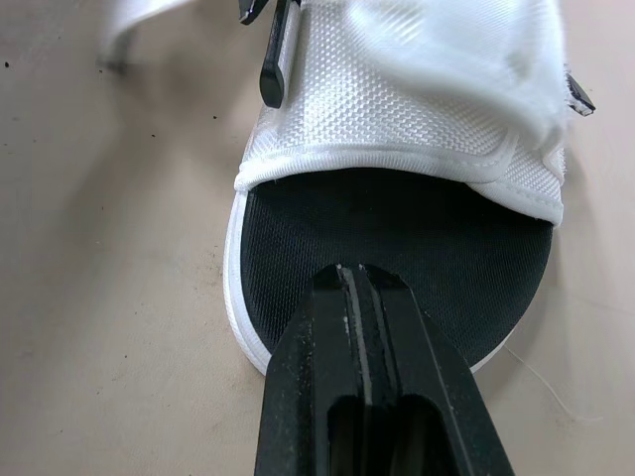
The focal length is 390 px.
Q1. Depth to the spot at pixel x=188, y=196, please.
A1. 115 mm.

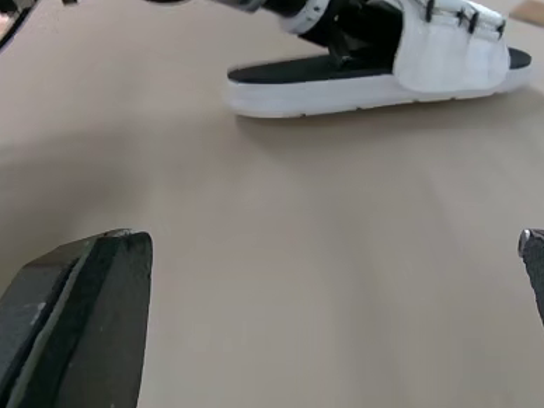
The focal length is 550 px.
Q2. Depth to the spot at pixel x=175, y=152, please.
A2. 353 mm.

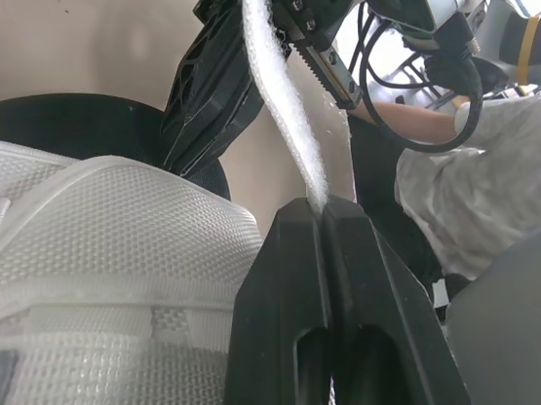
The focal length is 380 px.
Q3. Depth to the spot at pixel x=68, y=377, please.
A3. 64 mm.

